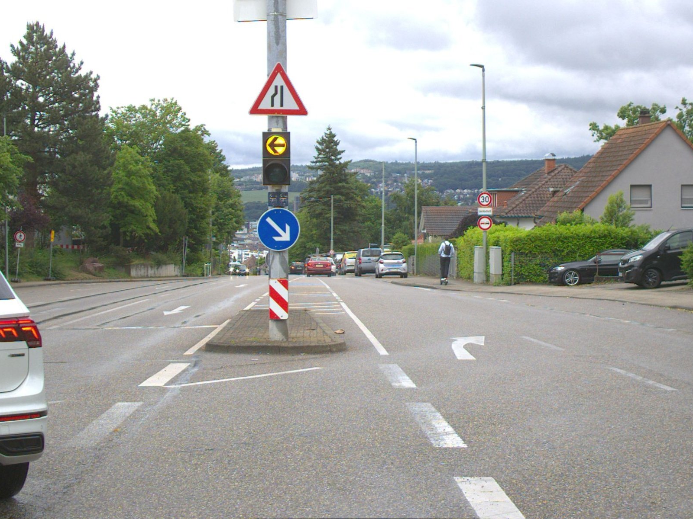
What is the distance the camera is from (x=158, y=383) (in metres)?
15.5

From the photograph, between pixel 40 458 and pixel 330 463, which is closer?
pixel 40 458

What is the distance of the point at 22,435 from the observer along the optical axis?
744 cm

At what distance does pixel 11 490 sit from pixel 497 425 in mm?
5263

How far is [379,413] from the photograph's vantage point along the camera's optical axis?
12.9 metres

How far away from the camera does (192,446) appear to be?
10.7 metres

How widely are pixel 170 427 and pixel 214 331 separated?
1287 cm

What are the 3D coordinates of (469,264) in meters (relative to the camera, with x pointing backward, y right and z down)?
(-71.72, 5.94, 0.25)

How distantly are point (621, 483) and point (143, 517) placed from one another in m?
3.07

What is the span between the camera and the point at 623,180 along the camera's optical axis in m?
64.9

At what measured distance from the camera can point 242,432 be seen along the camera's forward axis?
1167cm

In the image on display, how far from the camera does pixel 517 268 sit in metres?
58.0

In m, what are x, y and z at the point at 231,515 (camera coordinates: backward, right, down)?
(-8.19, -0.63, 1.41)

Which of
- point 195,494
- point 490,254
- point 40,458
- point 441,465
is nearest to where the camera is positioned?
point 40,458

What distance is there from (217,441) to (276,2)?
1078 cm

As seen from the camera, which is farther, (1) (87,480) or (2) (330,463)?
(2) (330,463)

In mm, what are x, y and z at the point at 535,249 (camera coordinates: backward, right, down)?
(-56749, 7247, -378)

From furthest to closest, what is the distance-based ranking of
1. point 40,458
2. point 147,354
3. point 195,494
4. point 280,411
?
point 147,354
point 280,411
point 195,494
point 40,458

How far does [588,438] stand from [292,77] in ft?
33.3

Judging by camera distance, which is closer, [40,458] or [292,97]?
[40,458]

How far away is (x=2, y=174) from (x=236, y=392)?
185ft

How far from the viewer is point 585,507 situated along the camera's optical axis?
842 cm

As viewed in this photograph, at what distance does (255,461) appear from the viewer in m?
9.99
